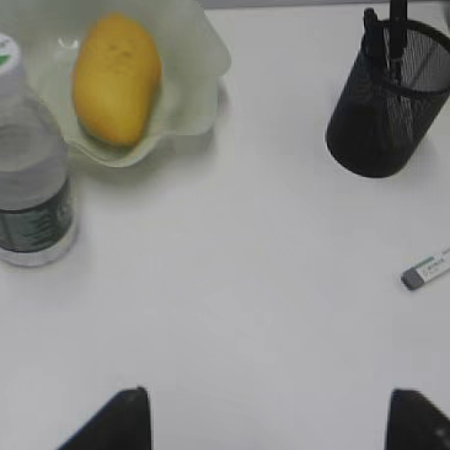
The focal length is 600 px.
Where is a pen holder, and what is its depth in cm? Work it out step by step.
Position in the image: (392, 98)
Opposite edges: (347, 82), (435, 116)
Apparent size = √((435 - 347)² + (116 - 82)²) = 94 px
Real size ≈ 7.2 cm
Distance = focal length × real size / apparent size = 600 × 7.2 / 94 = 46.0 cm
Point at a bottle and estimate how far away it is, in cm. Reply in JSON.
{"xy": [10, 145], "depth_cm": 31.6}
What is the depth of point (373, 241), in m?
0.482
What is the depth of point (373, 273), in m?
0.467
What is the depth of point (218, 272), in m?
0.443
